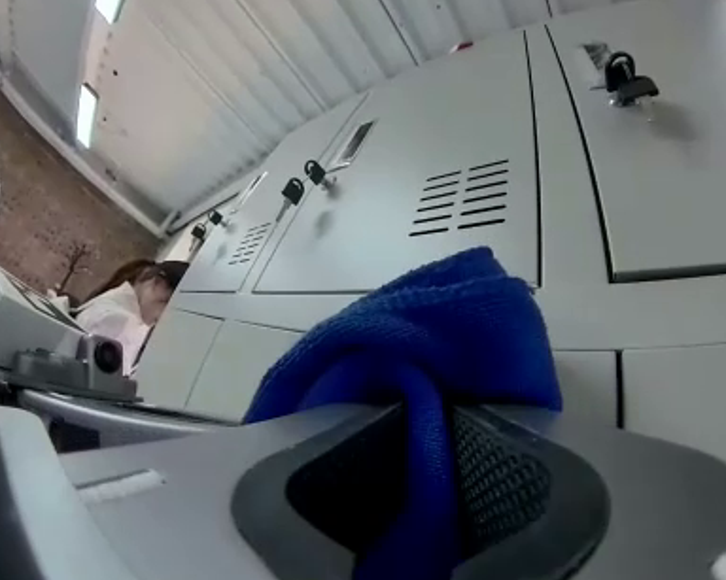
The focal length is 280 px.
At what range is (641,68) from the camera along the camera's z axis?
0.111 metres

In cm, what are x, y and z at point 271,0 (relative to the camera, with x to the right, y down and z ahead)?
(-61.7, -156.3, 113.2)

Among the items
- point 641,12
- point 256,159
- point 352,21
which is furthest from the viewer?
point 256,159

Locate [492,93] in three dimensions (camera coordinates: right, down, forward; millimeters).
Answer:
(121, -192, 218)

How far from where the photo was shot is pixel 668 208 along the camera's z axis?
3.13 inches

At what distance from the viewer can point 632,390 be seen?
71 mm

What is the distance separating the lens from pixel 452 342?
0.094 metres

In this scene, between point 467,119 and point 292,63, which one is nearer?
point 467,119

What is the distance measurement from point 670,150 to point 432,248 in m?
0.152

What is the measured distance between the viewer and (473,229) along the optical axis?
0.154 metres

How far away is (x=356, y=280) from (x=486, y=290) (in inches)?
4.64

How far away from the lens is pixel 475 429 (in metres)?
0.082

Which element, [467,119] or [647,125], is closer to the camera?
[647,125]

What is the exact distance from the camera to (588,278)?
3.87 inches

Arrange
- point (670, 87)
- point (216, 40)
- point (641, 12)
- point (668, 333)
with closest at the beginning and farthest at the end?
point (668, 333) < point (670, 87) < point (641, 12) < point (216, 40)

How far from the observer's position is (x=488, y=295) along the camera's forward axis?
0.293 feet

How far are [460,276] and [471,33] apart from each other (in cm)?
155.7

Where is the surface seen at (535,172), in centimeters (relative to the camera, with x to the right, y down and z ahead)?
(10.4, -7.0, 14.2)

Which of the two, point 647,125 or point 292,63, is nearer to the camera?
point 647,125

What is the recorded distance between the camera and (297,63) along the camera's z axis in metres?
1.454

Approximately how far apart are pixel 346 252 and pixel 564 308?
0.160m

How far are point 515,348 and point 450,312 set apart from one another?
26mm

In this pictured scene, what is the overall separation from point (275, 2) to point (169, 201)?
3463 millimetres
